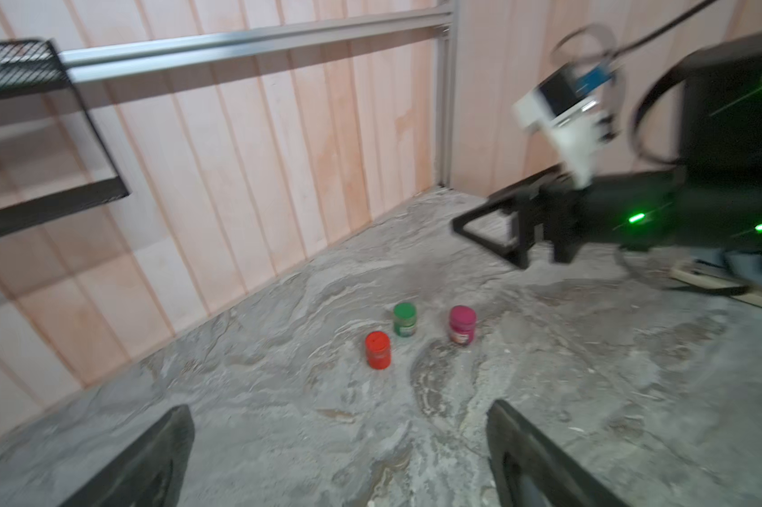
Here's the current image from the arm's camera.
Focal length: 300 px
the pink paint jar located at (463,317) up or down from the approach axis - down
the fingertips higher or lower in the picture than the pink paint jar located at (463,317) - lower
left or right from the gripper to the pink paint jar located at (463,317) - right
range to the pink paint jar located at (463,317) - 387 mm
